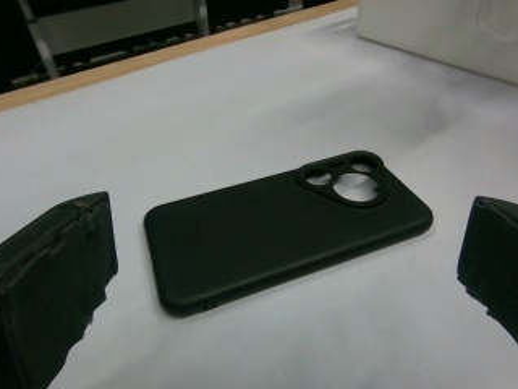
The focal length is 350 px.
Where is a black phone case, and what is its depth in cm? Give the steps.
Location: (243, 237)
Opposite edges: (153, 266), (409, 189)
Span in pixels = sqrt((409 - 153)^2 + (266 - 189)^2) = 267 px
Actual span: about 16.0 cm
Distance from the camera = focal length * actual span / span in pixels = 350 * 16.0 / 267 = 21.0 cm
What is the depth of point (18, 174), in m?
0.260
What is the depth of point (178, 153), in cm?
27.6
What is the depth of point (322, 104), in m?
0.328
